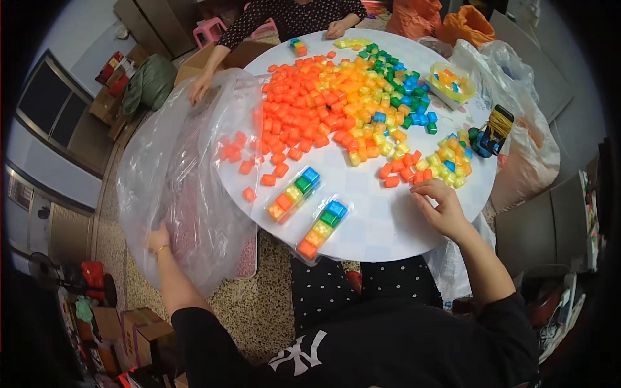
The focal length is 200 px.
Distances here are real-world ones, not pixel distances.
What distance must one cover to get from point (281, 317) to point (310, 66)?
106.4 cm

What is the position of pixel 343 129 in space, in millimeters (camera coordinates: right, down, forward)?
(74, -132, 416)

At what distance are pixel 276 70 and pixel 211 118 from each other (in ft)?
0.809

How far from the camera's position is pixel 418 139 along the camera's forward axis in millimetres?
404

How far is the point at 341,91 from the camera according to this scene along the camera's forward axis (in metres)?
0.414

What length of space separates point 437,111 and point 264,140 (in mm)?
455

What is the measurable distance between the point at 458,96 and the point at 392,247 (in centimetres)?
43.9

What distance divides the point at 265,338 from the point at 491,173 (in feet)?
3.796

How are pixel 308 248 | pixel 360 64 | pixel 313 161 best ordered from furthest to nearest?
pixel 360 64, pixel 313 161, pixel 308 248

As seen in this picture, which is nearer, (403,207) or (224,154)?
(403,207)

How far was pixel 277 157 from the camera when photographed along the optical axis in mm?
416

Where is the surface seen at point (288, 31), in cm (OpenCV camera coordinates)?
(-9.0, -68.3, 65.1)

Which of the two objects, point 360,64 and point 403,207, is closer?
point 403,207

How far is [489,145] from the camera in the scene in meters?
0.314

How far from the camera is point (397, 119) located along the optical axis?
398mm

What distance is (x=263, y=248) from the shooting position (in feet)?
3.171

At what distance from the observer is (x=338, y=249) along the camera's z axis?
13.53 inches

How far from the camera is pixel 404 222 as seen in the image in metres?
0.341

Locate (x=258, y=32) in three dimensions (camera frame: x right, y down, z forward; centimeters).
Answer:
(-62.4, -192.2, 179.9)

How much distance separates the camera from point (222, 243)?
41.8 centimetres

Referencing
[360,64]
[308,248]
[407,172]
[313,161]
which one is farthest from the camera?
[360,64]

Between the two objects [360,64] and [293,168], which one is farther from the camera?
[360,64]

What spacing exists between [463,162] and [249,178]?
493 mm
